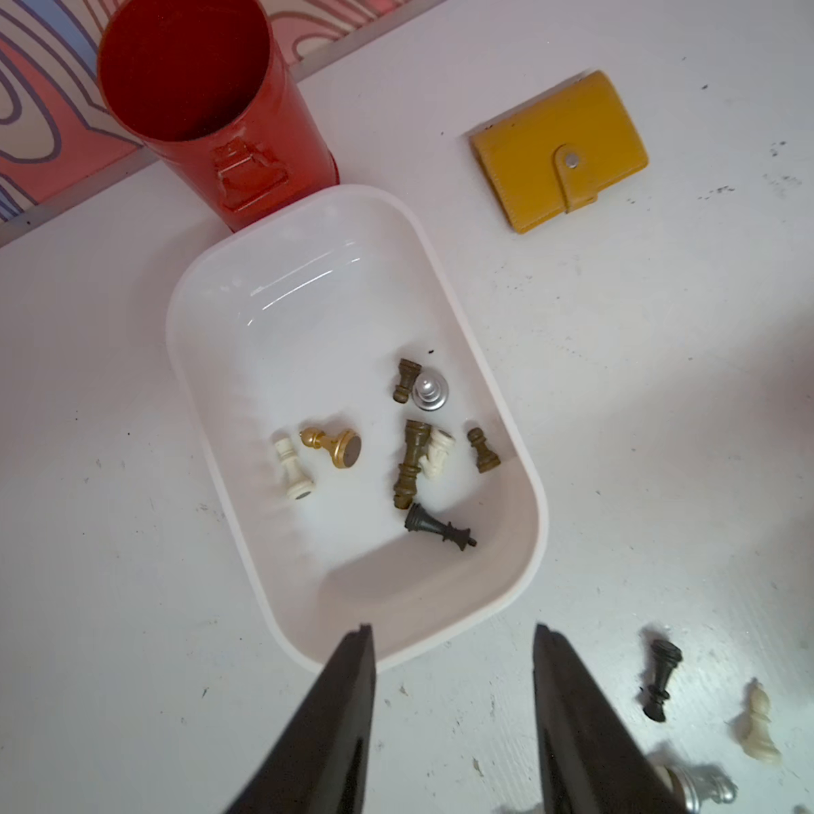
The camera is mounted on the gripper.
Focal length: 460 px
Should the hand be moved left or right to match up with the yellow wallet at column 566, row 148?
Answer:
right
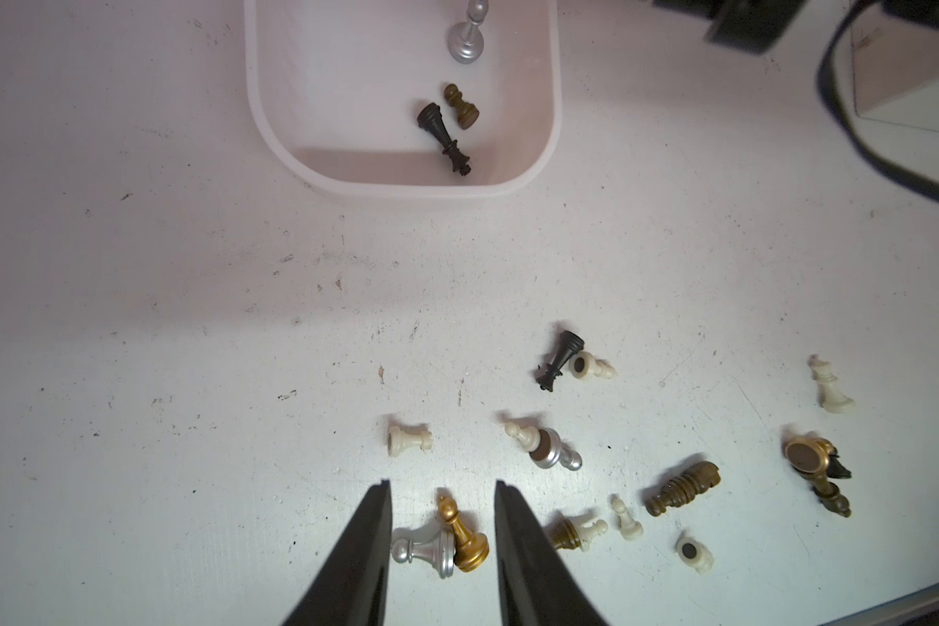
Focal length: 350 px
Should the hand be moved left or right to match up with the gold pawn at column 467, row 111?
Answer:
right
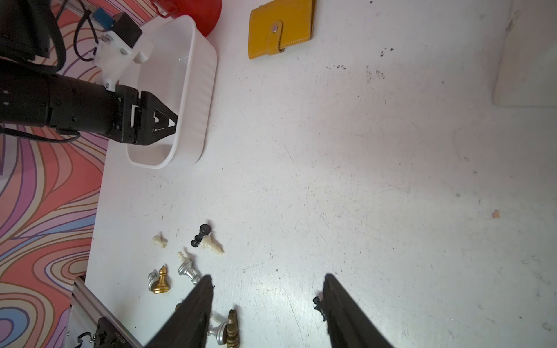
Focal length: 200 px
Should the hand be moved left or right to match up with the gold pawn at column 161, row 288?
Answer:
left
